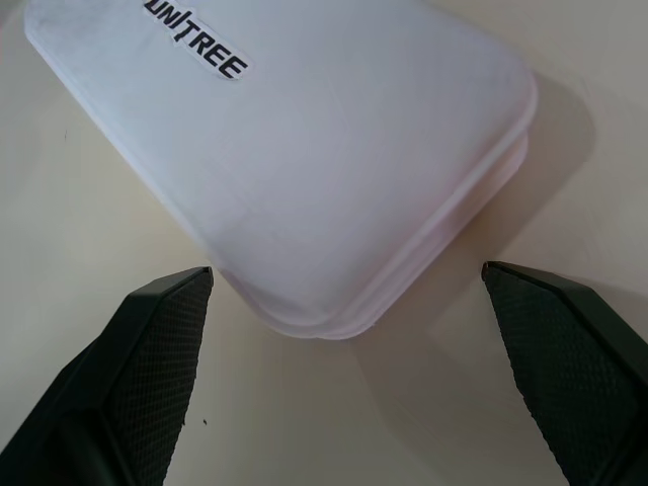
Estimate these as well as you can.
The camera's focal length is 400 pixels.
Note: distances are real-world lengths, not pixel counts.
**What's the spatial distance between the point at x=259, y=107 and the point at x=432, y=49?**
Around 0.05 m

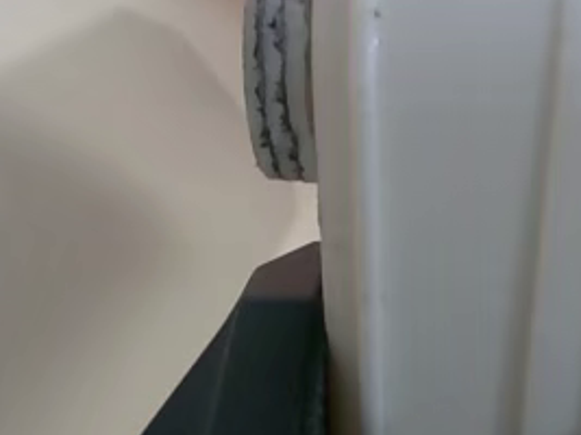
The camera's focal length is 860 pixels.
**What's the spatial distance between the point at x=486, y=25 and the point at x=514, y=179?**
Around 0.01 m

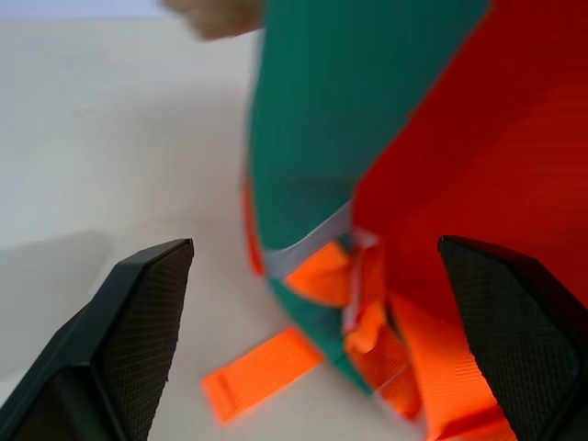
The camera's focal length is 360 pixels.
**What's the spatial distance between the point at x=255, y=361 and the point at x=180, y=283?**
Around 0.11 m

